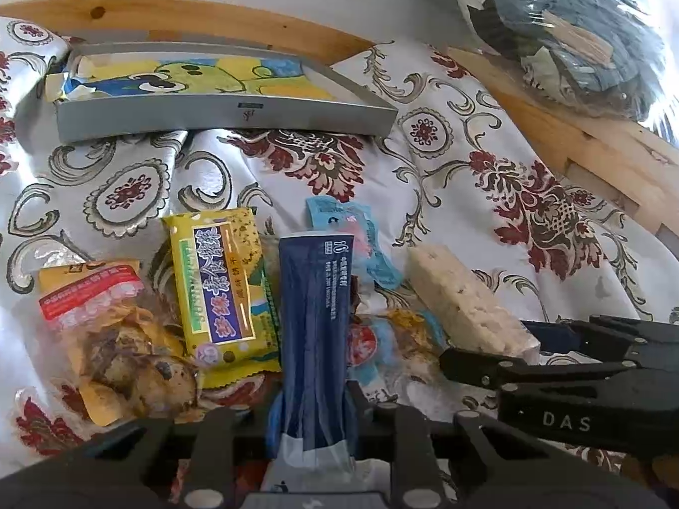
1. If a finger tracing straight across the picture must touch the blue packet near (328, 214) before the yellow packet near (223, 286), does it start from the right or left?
Right.
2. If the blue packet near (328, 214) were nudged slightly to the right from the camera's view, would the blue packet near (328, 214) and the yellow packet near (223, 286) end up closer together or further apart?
Further apart.
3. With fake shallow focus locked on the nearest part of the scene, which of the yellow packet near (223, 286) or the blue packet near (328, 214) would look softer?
The blue packet.
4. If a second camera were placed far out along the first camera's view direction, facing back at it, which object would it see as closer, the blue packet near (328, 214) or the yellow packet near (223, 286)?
The blue packet.
